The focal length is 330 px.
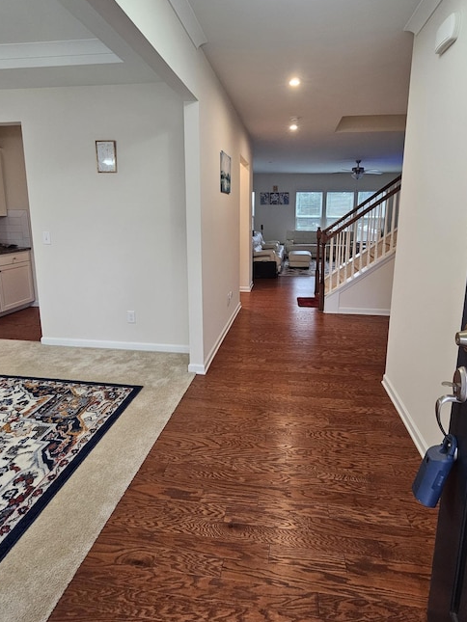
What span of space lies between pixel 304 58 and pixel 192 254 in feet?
5.73

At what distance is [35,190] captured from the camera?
10.1 feet

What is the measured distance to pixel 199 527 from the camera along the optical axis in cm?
157

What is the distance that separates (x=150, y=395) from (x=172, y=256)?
1224 mm

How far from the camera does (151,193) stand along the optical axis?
2930mm

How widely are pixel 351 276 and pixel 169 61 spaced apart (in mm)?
3483

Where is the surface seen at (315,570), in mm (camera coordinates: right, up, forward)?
(321, -976, 1387)

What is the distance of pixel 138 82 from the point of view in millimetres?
2655

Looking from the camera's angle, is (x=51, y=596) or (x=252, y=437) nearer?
(x=51, y=596)

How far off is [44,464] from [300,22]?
2.98 metres

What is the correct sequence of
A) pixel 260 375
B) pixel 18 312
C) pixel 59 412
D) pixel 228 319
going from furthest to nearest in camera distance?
pixel 18 312
pixel 228 319
pixel 260 375
pixel 59 412

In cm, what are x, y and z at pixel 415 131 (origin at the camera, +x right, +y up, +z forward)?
(117, 116, 197)

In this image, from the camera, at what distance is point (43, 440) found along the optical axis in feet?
7.03

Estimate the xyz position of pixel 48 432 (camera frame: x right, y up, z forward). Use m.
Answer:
(-1.12, -0.72, 2.21)

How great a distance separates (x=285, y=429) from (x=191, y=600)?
103cm

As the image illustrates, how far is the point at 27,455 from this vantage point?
2.02 m

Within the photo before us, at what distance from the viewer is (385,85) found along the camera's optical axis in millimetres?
2824

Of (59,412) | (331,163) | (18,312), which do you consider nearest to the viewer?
(59,412)

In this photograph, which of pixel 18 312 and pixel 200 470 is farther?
pixel 18 312

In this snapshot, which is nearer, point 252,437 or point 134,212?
point 252,437

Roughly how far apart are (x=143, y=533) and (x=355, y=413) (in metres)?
1.45

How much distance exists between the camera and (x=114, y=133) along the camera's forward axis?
2.84 metres

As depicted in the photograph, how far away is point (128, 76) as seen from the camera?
2526 mm
